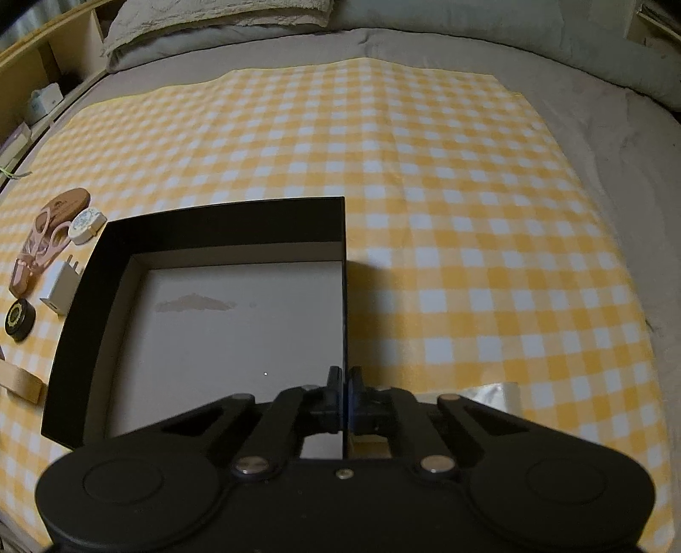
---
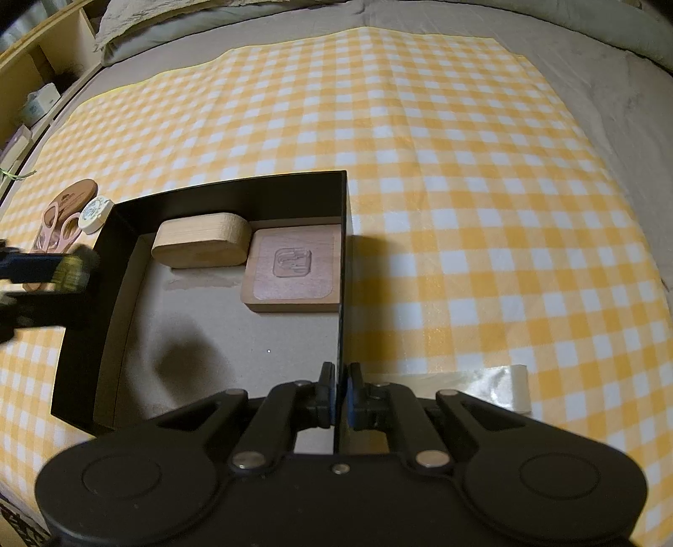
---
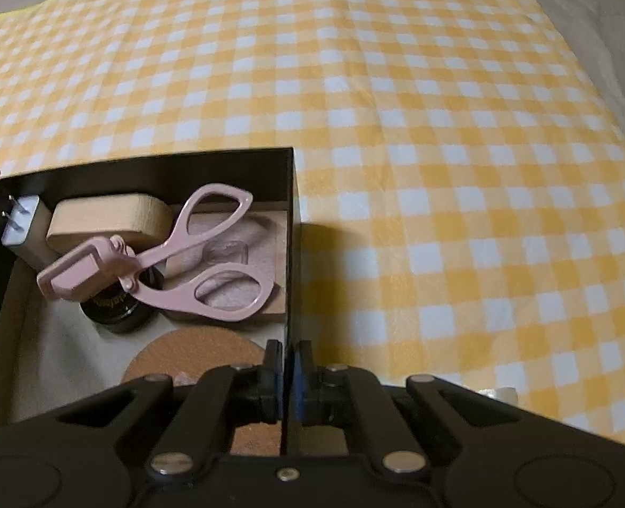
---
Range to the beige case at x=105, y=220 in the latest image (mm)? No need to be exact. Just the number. 206
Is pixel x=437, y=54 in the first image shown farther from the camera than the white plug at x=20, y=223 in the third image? Yes.
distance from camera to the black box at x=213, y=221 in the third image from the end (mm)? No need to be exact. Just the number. 197
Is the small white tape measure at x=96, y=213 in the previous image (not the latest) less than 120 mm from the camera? No.
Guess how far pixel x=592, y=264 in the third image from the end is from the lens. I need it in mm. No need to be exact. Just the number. 243
